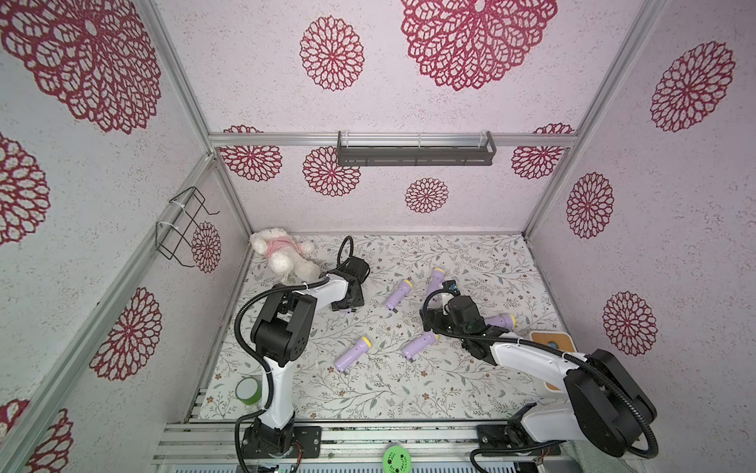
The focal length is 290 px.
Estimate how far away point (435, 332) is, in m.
0.809
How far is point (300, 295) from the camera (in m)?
0.579
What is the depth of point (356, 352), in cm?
87.9
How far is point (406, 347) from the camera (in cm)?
90.5
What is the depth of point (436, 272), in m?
1.076
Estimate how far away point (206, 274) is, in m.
0.969
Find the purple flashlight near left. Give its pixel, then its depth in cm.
(363, 344), 88.9 cm
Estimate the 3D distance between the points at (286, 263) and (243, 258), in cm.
39.6
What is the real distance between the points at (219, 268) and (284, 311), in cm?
58.8
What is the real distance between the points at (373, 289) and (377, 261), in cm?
13.1
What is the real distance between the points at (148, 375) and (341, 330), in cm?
51.0
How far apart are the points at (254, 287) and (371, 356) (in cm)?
50.2
